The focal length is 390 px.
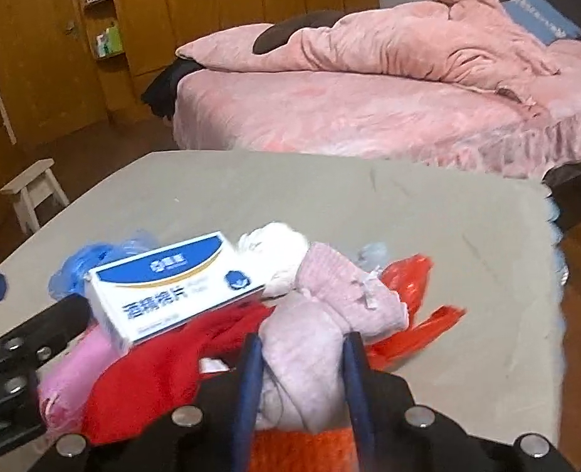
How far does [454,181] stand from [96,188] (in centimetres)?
48.4

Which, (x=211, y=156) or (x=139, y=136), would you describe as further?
(x=139, y=136)

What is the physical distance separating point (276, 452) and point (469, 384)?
4.57 inches

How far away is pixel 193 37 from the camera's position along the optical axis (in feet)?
8.94

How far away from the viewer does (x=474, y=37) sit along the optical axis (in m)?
0.87

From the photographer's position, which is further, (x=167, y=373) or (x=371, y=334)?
(x=167, y=373)

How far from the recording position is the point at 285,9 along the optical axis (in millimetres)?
2867

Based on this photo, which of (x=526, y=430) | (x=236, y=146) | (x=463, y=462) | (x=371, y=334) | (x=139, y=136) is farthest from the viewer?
(x=139, y=136)

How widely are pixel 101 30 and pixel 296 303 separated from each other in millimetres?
3380

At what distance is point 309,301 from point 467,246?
21.7cm

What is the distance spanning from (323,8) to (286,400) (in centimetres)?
354.2

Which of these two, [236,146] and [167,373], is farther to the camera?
[236,146]

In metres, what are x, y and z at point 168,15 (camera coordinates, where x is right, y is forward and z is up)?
(-0.959, 2.547, 1.731)

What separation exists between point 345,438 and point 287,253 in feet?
0.45

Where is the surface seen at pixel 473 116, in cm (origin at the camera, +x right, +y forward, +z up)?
(38.5, 72.3, 25.6)

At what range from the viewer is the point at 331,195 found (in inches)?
15.32

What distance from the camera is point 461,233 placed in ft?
1.01

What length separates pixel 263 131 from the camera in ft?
2.36

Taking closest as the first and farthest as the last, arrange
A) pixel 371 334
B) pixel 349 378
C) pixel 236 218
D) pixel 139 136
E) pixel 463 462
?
pixel 463 462 → pixel 349 378 → pixel 371 334 → pixel 236 218 → pixel 139 136

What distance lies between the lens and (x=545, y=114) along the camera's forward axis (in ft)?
2.53

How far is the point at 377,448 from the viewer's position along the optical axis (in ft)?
0.23

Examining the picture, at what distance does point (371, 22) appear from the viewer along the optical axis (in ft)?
3.30

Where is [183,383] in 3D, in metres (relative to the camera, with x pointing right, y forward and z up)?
(-0.049, 0.161, -0.067)
